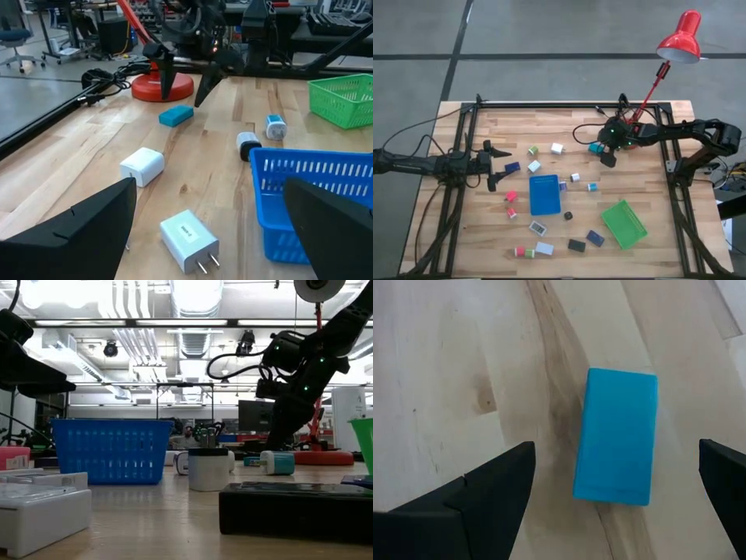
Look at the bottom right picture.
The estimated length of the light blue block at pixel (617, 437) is 6 cm.
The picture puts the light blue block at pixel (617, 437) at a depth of 13 cm.
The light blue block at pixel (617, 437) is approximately 4 cm in width.
